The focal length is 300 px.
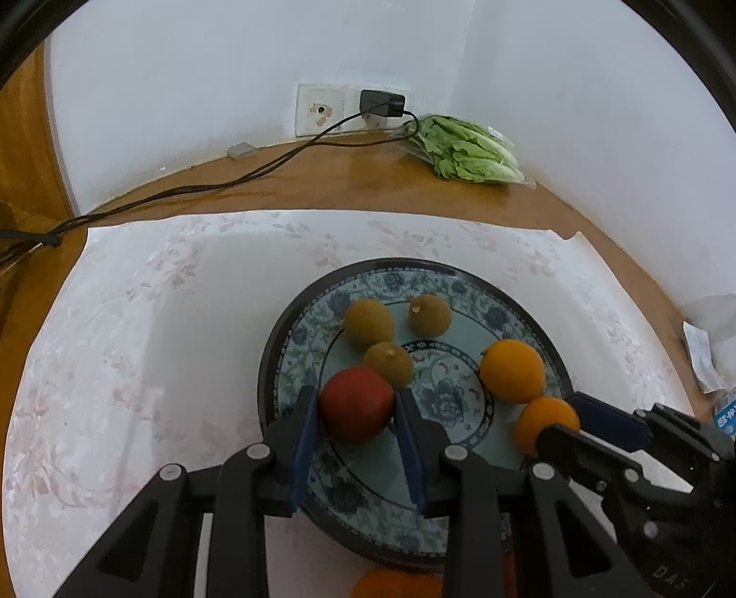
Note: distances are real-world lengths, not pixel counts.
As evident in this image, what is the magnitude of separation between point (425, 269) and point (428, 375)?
0.074 m

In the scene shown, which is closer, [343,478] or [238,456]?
[238,456]

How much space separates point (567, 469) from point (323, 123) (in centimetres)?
49.9

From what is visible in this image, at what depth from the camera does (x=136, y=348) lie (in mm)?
128

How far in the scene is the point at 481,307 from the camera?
18.8 centimetres

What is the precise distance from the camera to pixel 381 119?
0.479 meters

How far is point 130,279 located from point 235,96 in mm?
286

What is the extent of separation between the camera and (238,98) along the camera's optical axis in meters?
0.297

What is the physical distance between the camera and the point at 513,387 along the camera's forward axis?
129 millimetres

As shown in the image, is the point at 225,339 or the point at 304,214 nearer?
the point at 225,339

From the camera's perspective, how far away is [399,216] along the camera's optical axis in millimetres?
267

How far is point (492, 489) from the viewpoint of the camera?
59 mm

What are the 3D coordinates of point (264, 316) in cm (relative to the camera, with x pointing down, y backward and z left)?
(0.9, -16.2, 6.0)

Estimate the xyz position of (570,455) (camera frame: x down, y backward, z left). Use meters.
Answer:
(0.062, -0.089, -0.086)

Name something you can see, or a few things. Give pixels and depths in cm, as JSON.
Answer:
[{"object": "blue-patterned plate", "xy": [450, 400], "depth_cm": 14.3}, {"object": "red apple", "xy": [357, 404], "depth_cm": 10.5}, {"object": "floral white cloth", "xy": [139, 357], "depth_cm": 12.5}]

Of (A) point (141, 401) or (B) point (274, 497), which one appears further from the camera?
(A) point (141, 401)

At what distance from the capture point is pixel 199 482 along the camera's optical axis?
0.207 feet

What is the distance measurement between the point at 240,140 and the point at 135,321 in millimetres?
310
